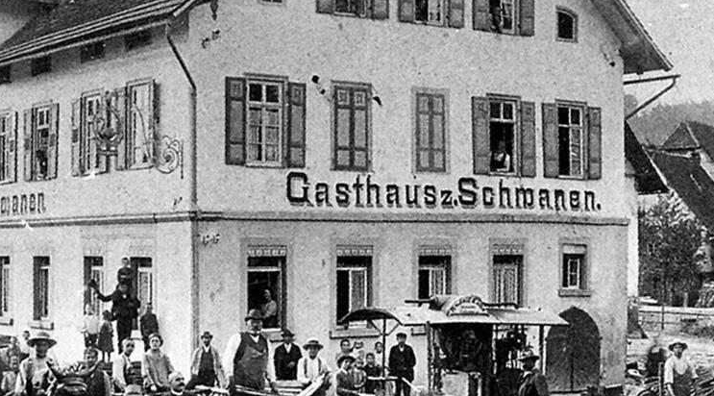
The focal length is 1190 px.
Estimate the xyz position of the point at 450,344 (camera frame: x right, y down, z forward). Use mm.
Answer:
(796, 1260, 10360)

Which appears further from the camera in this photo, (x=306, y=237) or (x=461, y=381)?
(x=461, y=381)

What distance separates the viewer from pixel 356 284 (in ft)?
31.6

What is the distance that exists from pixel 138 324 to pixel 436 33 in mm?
3482

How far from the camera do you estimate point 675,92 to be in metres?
9.73

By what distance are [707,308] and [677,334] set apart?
2.53ft

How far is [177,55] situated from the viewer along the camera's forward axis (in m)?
9.41

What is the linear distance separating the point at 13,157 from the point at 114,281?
55.7 inches

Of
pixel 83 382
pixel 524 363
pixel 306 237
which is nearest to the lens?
pixel 83 382

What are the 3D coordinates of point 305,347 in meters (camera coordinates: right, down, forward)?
(-0.42, 1.21, 9.67)

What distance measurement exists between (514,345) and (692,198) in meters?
2.23

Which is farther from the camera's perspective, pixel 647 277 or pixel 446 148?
pixel 647 277

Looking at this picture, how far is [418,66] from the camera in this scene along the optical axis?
1015 centimetres

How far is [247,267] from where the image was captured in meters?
9.25

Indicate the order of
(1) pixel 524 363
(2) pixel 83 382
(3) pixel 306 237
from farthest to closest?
(1) pixel 524 363
(3) pixel 306 237
(2) pixel 83 382

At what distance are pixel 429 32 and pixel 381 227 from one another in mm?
1705

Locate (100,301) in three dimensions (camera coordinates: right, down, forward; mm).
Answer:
(-2044, 824, 9382)

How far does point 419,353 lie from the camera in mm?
10458

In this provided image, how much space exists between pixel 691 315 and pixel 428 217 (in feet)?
9.94

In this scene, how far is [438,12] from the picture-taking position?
9.39m

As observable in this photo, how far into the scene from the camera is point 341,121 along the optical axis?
9561 millimetres

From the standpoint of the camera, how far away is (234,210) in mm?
9172

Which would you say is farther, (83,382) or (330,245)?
(330,245)
